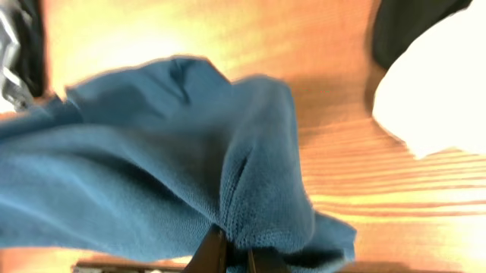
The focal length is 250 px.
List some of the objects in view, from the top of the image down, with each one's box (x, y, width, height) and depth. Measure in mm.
1. black cloth: [372, 0, 100, 69]; 284 mm
2. white cloth: [373, 0, 113, 158]; 262 mm

